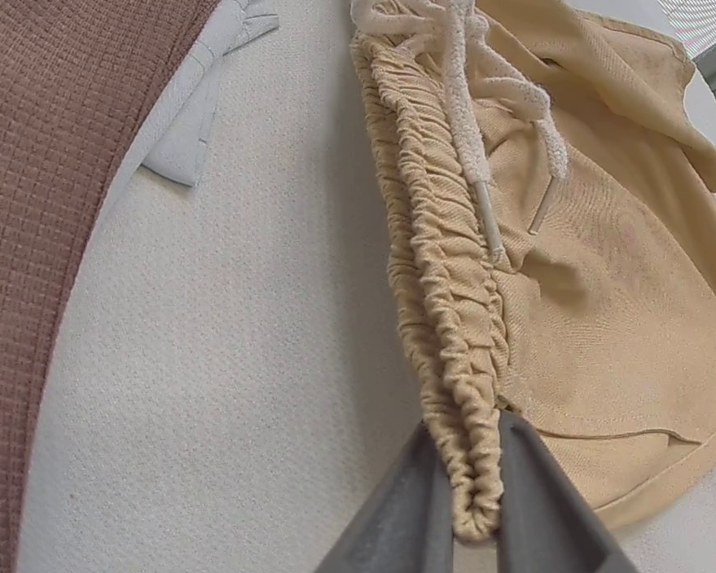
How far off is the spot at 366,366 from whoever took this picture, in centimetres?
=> 12.0
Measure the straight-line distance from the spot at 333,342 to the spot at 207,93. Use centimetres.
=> 8.1
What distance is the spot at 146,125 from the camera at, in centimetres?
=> 9.9
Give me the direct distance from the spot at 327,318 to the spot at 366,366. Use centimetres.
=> 1.7
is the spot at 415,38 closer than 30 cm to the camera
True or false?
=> true
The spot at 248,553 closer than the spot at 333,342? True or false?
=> true
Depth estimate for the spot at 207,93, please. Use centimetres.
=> 11.7
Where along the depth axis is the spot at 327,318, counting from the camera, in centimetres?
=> 11.9
